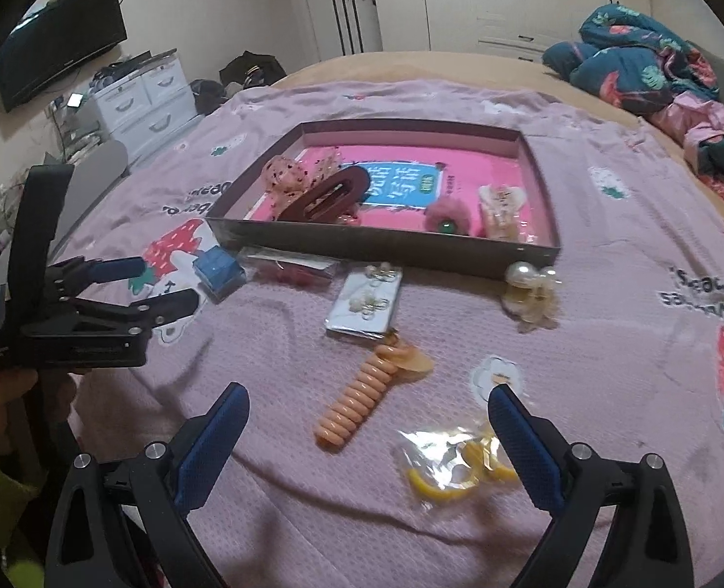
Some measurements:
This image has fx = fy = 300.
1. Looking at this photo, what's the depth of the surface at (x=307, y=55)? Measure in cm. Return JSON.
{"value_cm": 252}
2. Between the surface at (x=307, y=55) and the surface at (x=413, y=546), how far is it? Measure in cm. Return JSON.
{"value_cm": 373}
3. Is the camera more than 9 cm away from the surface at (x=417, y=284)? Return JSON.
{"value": true}
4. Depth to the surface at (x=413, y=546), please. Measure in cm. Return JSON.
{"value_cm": 11}
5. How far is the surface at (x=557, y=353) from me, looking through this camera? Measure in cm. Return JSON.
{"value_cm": 16}
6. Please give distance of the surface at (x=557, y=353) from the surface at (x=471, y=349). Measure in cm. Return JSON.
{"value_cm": 6}
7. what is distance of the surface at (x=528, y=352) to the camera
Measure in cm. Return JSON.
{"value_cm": 17}
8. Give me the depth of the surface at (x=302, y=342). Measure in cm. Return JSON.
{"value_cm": 19}
